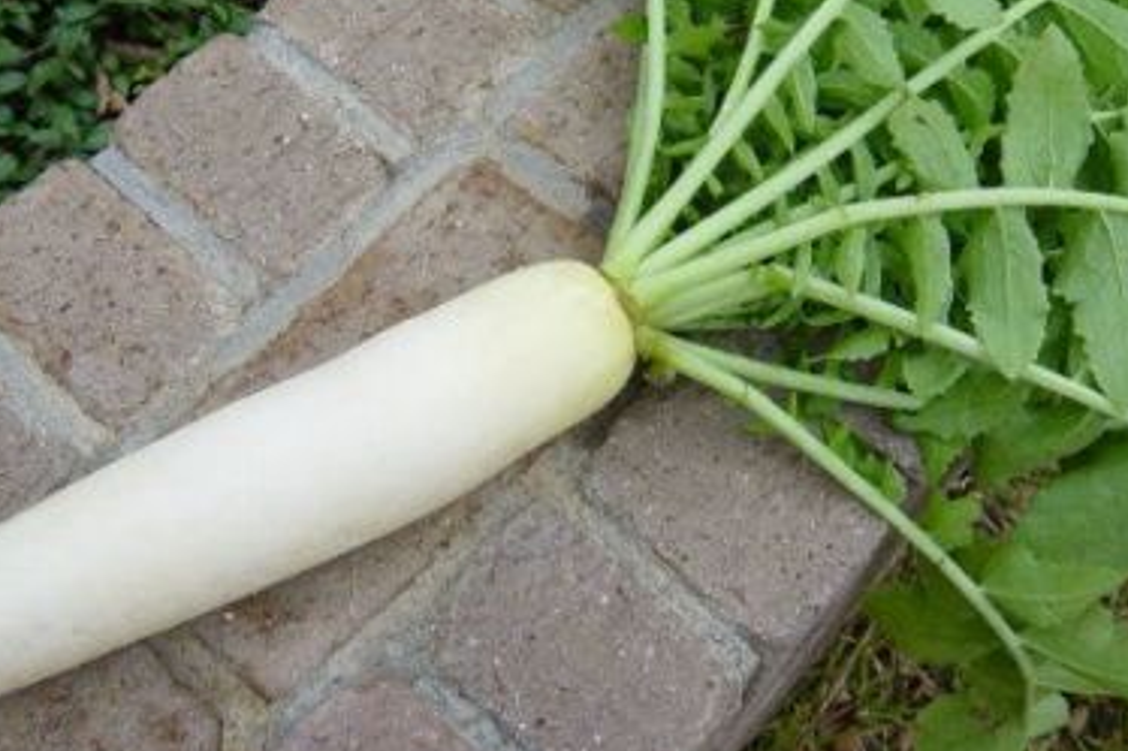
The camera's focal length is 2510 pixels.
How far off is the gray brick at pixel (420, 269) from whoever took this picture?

Approx. 112.4 cm

